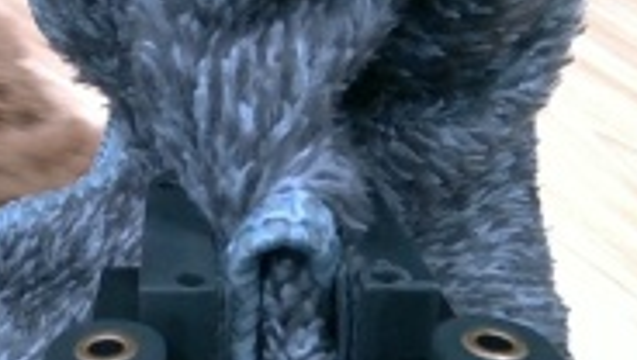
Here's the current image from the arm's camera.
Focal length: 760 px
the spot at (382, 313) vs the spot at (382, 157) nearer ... spot at (382, 313)
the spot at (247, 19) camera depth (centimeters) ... 8.7
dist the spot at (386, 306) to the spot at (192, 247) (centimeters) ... 2.1
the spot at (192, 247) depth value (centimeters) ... 8.1
